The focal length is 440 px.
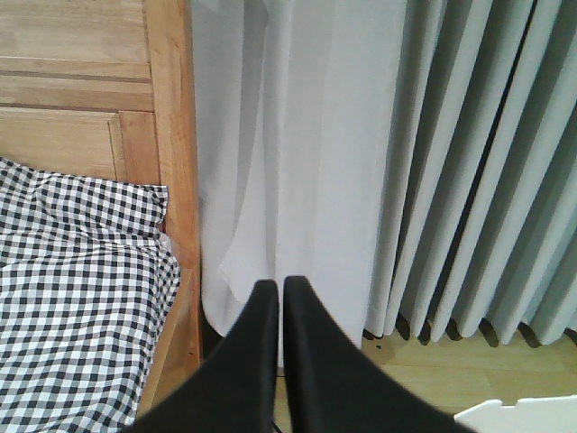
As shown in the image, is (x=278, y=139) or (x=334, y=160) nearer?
(x=278, y=139)

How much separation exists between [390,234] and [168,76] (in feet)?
2.197

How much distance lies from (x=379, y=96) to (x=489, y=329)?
954 mm

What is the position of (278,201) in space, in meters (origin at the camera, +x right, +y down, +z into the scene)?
(-0.003, 0.008, 0.927)

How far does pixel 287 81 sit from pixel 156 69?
22.9 centimetres

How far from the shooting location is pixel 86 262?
2.353 feet

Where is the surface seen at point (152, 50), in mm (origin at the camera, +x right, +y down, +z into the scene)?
(-213, -249, 754)

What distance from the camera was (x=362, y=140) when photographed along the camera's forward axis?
92.9cm

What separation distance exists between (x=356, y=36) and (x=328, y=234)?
0.429 metres

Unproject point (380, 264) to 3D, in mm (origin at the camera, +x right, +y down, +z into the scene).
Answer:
(267, 177, 1183)

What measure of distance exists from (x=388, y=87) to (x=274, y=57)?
0.214 meters

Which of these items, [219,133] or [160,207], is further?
[219,133]

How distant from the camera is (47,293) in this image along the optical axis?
0.670 m

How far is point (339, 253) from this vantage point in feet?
3.362

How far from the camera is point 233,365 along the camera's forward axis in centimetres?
7.7

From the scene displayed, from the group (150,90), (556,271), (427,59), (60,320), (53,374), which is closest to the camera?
(53,374)

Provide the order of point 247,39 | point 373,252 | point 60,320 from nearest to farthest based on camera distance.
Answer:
point 60,320 < point 247,39 < point 373,252

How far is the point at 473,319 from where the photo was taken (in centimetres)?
130.6

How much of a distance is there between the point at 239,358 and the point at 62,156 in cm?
87.9

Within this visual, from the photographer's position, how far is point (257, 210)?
0.985 metres

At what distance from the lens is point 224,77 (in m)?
0.889

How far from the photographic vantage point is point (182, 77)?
78.0 centimetres

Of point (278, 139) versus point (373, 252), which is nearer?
point (278, 139)
